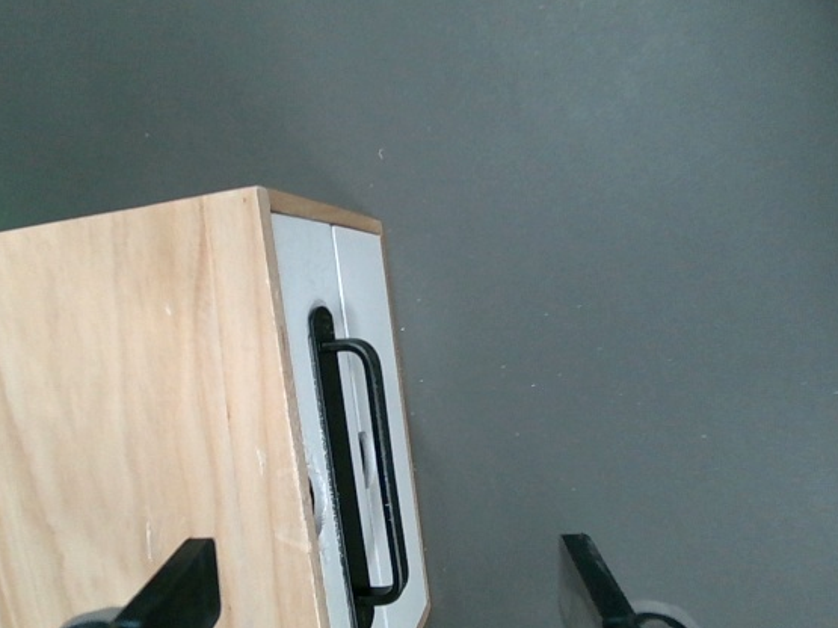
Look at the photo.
Q1. How far forward of the tool tip is the black handle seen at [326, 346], along the tool axis?
A: 54 centimeters
B: 18 centimeters
C: 26 centimeters
D: 37 centimeters
A1. B

Q2. Which horizontal and vertical shift centers the end effector on the black handle?
A: 5 centimeters to the left; 5 centimeters up
B: 5 centimeters to the right; 5 centimeters down
C: 5 centimeters to the right; 5 centimeters up
D: 5 centimeters to the left; 5 centimeters down
A2. A

